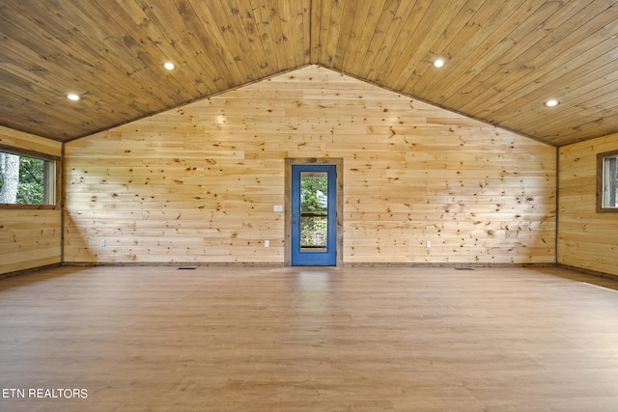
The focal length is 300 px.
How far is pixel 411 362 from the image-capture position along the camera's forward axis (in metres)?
2.12

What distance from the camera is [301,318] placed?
2.97 meters

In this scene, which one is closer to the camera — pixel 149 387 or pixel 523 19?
pixel 149 387

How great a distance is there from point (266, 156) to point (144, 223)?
2.64 m

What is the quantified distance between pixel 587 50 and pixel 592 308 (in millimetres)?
2792

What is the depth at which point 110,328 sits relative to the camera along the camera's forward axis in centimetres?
268

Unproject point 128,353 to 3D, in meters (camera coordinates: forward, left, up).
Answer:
(2.22, 1.33, -1.09)

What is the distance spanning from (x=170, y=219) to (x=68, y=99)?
2.40 metres

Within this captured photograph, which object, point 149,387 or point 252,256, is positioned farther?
point 252,256

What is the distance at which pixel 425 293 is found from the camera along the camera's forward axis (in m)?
3.90

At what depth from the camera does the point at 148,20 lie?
3295mm

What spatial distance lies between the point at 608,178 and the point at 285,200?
555cm

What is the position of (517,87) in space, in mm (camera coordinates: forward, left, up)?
(4250, -2954, 1686)

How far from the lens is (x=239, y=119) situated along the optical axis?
5684 mm

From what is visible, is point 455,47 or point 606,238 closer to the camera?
point 455,47

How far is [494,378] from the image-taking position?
192 cm

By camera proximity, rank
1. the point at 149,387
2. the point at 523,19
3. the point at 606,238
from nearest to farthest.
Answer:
the point at 149,387 → the point at 523,19 → the point at 606,238

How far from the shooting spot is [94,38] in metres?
3.29

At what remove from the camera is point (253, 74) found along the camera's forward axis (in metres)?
5.41

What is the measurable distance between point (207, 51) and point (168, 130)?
2.07 m

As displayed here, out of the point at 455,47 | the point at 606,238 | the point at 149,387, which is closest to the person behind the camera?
the point at 149,387

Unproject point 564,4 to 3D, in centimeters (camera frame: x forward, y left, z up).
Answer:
(269, -230, 181)

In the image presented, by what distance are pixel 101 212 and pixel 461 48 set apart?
255 inches
